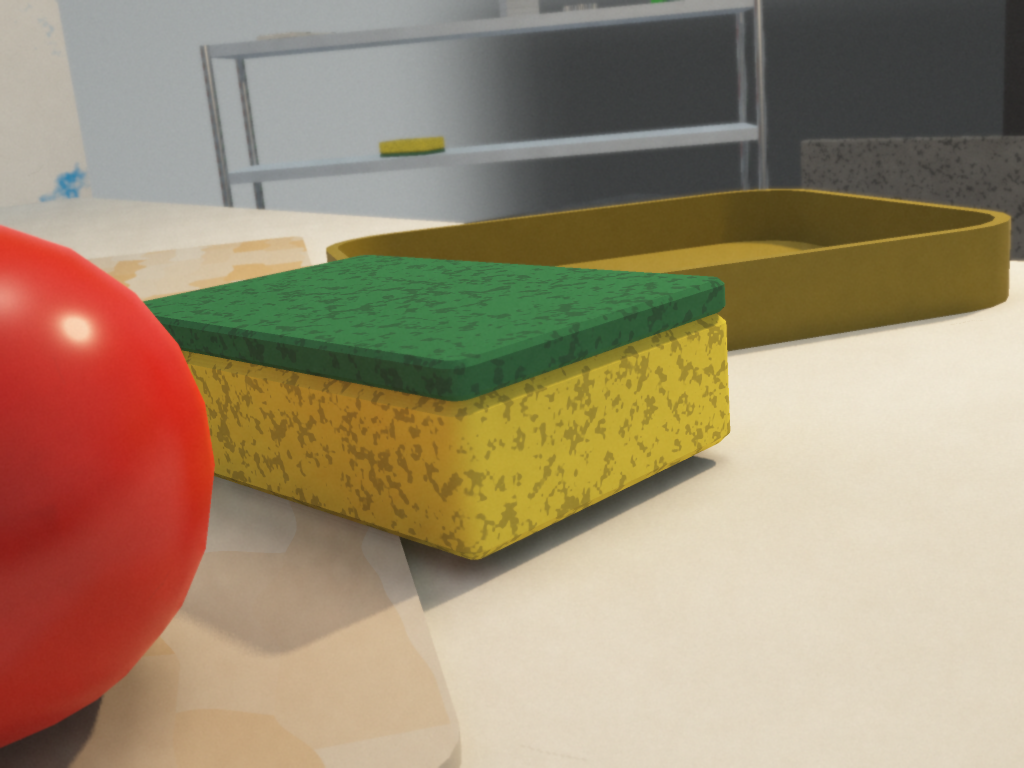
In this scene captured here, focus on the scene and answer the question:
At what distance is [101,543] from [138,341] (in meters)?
0.02

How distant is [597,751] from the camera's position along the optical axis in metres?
0.12

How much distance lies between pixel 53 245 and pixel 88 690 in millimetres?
49

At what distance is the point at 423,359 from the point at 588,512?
0.04 metres

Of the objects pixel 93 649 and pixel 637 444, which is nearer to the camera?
pixel 93 649

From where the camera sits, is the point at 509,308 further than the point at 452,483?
Yes

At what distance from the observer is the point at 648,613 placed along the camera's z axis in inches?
6.04

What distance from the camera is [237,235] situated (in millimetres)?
653

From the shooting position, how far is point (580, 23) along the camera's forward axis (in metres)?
1.68

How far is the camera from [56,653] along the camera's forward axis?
4.39 inches

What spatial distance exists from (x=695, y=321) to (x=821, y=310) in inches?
4.18

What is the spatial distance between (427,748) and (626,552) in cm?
6.0

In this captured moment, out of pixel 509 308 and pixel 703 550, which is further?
pixel 509 308

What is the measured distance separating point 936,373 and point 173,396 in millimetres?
184

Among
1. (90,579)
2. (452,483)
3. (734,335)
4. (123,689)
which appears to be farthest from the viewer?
(734,335)

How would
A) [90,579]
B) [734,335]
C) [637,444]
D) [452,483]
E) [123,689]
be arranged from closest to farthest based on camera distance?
[90,579]
[123,689]
[452,483]
[637,444]
[734,335]

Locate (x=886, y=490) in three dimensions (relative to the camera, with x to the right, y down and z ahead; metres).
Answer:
(0.062, 0.018, 0.189)

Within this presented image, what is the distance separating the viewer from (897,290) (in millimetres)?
299

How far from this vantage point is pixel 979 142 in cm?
229.5

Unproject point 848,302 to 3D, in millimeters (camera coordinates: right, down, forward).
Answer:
(88, -21, 296)

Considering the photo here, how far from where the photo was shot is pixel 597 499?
0.18 meters

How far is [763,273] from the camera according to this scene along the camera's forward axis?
28.7cm

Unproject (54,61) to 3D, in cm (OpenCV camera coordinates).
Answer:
(-43.5, -30.7, 108.0)
